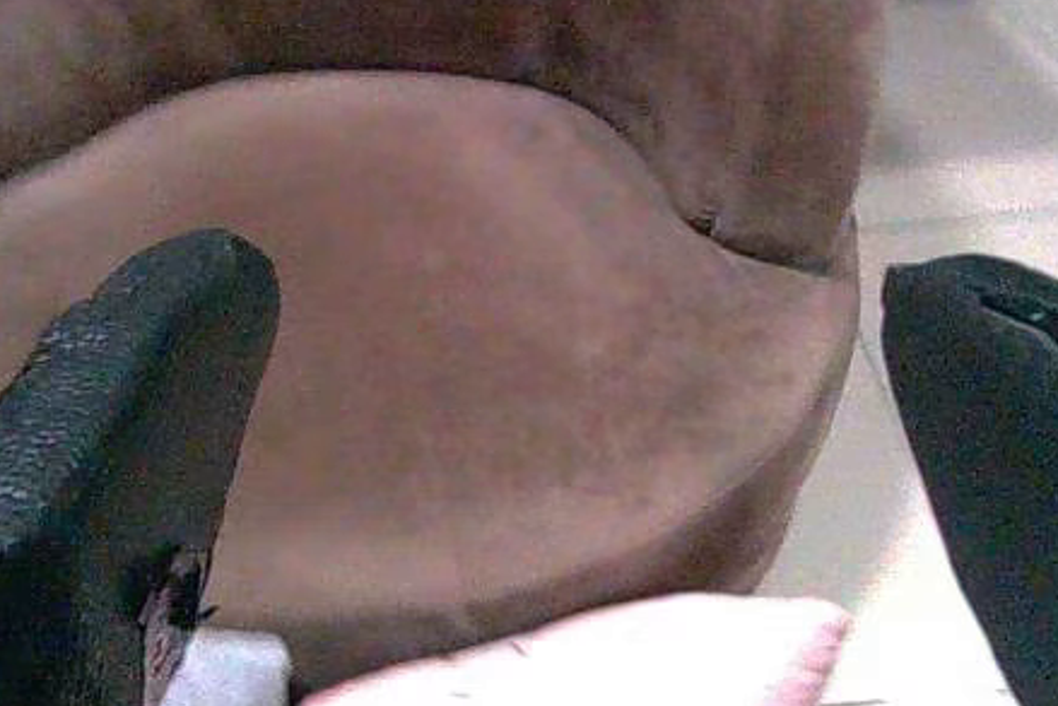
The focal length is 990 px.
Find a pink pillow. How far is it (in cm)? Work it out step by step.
Location: (683, 692)
Opposite edges: (316, 695), (818, 695)
Span in pixels = 818 − 316 = 502 px
True span ≈ 25.3 cm
Depth = focal length × true span / span in pixels = 990 × 25.3 / 502 = 49.9 cm
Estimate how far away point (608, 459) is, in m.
0.559
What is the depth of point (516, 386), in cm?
58.9
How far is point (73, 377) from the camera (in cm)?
6.9
